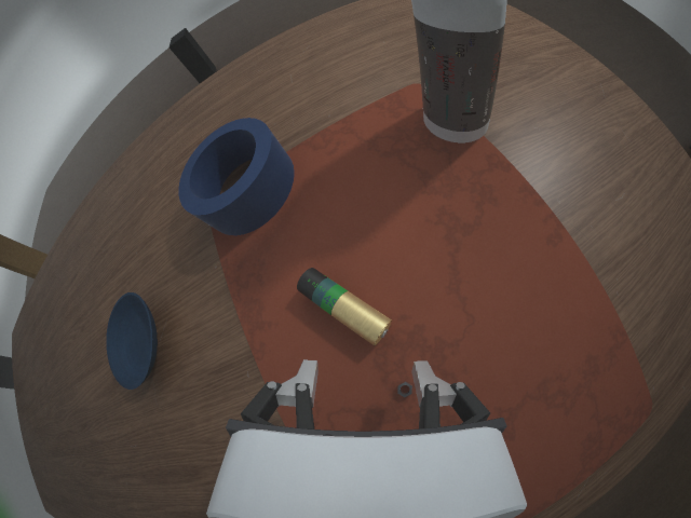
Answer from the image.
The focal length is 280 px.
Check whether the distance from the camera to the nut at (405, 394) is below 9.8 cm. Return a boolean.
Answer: False
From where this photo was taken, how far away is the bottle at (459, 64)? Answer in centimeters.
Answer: The depth is 14.1 cm.
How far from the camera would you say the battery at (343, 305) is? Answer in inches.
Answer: Around 7.2 in.
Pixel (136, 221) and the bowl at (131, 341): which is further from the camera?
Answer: Pixel (136, 221), by depth.
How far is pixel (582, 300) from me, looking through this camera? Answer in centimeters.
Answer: Maybe 15.4 cm.
